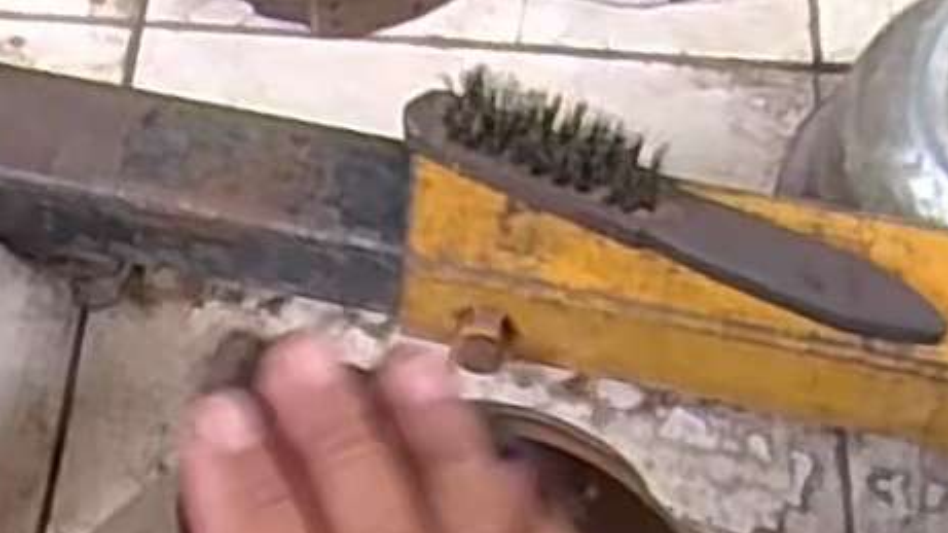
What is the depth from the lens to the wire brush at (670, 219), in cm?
62.6
